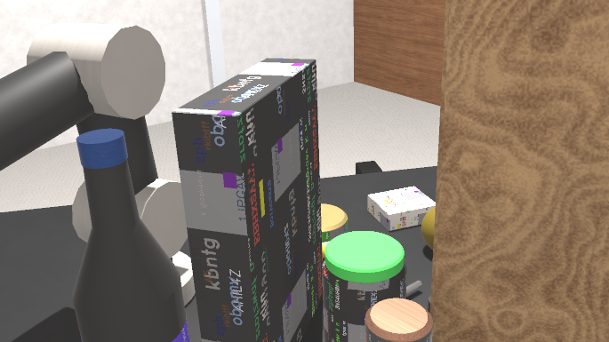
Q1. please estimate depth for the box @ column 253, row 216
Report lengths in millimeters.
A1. 474 mm.

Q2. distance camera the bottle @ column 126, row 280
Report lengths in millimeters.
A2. 385 mm.

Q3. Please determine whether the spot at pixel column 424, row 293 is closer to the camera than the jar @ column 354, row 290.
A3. No.

